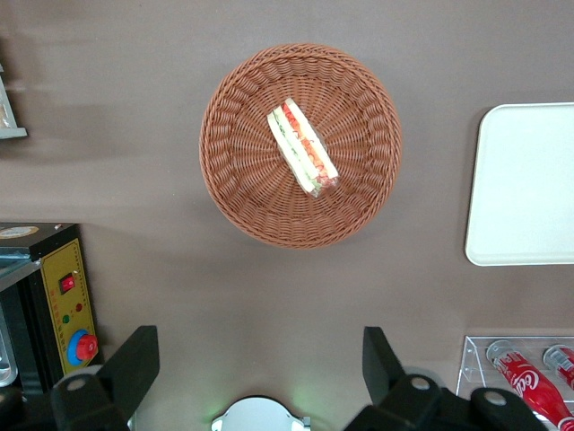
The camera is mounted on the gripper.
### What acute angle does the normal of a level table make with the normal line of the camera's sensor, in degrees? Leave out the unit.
16

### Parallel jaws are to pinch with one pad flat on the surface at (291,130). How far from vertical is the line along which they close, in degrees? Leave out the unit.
43

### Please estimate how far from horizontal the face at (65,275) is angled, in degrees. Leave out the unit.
90

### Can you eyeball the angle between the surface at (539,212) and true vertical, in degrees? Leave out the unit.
90

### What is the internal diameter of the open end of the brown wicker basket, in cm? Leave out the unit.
27.4

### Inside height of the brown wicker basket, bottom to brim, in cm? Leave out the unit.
4.6

